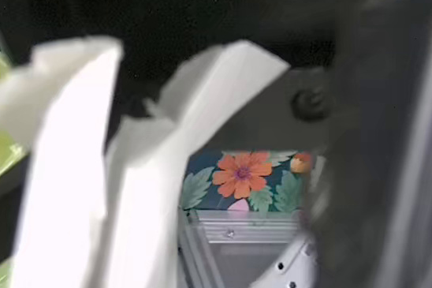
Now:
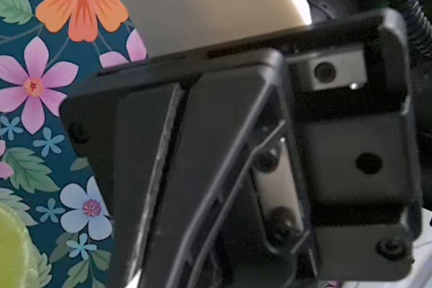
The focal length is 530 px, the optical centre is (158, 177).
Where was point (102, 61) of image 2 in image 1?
out of view
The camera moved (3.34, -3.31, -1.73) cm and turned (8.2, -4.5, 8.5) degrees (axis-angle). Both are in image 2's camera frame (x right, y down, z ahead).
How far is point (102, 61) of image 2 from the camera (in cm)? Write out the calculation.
Same point in image 1: out of view, so can't triangulate
Estimated depth ≈ 60.5 cm
